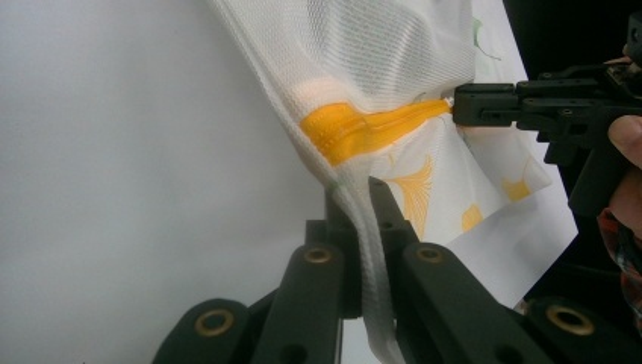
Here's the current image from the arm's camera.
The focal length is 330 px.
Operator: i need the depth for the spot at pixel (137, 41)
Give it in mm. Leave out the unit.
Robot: 152
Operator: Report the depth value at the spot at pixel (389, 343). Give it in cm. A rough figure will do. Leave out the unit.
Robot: 8
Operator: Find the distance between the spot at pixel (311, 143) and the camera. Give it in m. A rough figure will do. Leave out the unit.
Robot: 0.10
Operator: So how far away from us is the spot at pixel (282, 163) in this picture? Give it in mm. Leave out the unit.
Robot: 189
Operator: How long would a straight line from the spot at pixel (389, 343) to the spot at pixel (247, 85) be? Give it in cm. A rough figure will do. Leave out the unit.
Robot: 15
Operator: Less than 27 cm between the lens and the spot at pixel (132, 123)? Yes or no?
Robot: yes
